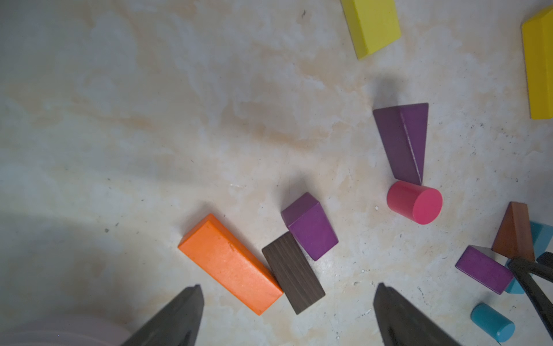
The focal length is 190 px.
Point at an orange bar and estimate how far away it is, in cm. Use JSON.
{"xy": [208, 244], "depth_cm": 14.2}
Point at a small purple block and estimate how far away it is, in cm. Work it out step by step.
Position in the image: (304, 216)
Edge pixels: (295, 238), (325, 215)
Size in pixels = sqrt((325 - 295)^2 + (238 - 215)^2) = 38 px
Real size: about 2.9 cm
Distance from the camera = focal length * real size / size in pixels = 190 * 2.9 / 38 = 14.5 cm
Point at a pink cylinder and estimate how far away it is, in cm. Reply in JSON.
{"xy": [415, 201], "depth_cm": 15.6}
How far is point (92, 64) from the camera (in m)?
0.115
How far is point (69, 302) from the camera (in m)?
0.141
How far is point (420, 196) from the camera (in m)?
0.156
